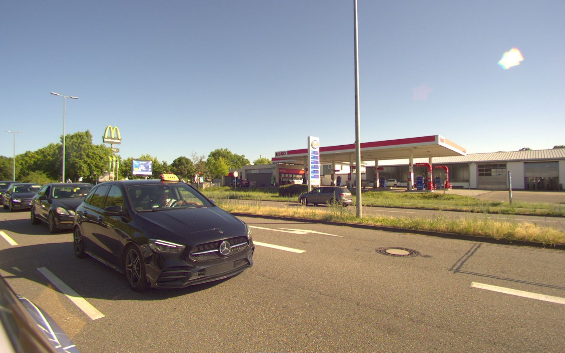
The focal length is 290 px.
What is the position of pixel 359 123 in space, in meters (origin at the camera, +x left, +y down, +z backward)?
(-2.74, -1.68, -9.85)

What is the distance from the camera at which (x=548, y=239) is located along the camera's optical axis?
6393 mm

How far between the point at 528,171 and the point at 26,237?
57238 millimetres

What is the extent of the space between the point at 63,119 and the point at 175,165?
1661 inches

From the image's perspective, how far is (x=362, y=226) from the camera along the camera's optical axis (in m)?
8.94

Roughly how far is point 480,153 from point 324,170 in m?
31.7

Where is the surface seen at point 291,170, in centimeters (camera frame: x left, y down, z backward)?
(-266, -89, -5851)

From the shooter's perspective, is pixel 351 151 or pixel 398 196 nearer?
pixel 398 196

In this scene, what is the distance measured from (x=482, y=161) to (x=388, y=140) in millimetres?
23880

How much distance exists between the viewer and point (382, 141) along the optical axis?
34.6 metres

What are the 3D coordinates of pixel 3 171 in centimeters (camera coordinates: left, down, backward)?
(4934, -69, -5280)

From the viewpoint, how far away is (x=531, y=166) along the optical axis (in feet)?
144

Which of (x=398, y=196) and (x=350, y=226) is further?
(x=398, y=196)

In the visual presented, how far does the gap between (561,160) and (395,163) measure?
23981mm

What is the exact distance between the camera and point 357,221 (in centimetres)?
947

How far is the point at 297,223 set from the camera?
33.3 ft

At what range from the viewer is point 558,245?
6.15m

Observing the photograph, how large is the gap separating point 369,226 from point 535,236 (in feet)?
12.3

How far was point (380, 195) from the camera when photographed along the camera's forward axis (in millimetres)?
31416

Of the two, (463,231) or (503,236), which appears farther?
(463,231)

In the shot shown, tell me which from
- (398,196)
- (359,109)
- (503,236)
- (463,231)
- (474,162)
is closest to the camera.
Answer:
(503,236)

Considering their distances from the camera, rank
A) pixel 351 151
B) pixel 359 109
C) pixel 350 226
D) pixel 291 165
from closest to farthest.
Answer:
1. pixel 350 226
2. pixel 359 109
3. pixel 351 151
4. pixel 291 165

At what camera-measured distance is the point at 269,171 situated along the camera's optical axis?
56119 mm
